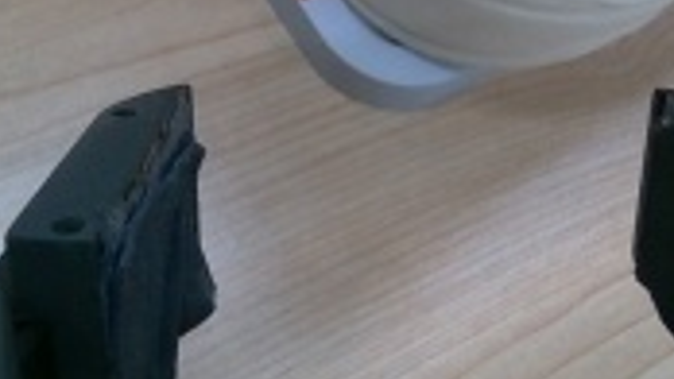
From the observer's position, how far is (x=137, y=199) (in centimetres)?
8.0

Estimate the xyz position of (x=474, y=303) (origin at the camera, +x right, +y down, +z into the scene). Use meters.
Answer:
(0.028, 0.023, 0.174)

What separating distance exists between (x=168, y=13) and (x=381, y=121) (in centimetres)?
5.2

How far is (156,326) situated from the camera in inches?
3.42

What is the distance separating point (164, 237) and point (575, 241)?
0.12m

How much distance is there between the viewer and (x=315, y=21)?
0.17 meters

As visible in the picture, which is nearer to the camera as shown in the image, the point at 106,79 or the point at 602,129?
the point at 106,79

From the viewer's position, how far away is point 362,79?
0.18m

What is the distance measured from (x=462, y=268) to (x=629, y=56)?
0.07 meters

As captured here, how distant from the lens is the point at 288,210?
0.17m

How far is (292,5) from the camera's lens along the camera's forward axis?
178 millimetres

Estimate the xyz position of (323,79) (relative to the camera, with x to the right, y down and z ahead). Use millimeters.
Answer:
(-3, -24, 183)

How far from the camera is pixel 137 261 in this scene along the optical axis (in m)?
0.08

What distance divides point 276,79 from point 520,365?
0.257 ft

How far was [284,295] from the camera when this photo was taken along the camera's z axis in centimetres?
16.6

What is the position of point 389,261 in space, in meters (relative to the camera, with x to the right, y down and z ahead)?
(0.011, 0.014, 0.173)

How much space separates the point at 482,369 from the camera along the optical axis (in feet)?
0.56

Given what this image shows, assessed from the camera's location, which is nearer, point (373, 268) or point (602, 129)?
point (373, 268)

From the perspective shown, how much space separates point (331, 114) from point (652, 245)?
9.0cm

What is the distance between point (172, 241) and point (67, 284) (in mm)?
20
